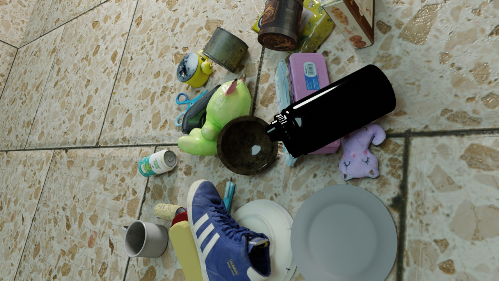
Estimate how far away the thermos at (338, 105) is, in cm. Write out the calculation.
Edges: (271, 141), (389, 80)
Physical size across the line of sight ≈ 21.6 cm
Apparent size = √((389 - 271)² + (141 - 80)²) = 133 px
Focal length ≈ 360 px
Depth = focal length × physical size / apparent size = 360 × 21.6 / 133 = 58.5 cm
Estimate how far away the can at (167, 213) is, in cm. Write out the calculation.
Edges: (154, 206), (185, 211)
Physical size across the line of sight ≈ 7.5 cm
Apparent size = √((185 - 154)² + (211 - 206)²) = 31 px
Depth = focal length × physical size / apparent size = 360 × 7.5 / 31 = 87.1 cm
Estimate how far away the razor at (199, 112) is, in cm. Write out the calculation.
Edges: (221, 85), (183, 133)
Physical size across the line of sight ≈ 15.1 cm
Apparent size = √((221 - 183)² + (133 - 85)²) = 61 px
Depth = focal length × physical size / apparent size = 360 × 15.1 / 61 = 89.1 cm
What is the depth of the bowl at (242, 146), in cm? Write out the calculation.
Edges: (216, 145), (278, 145)
Physical size across the line of sight ≈ 12.5 cm
Apparent size = 278 - 216 = 62 px
Depth = focal length × physical size / apparent size = 360 × 12.5 / 62 = 72.6 cm
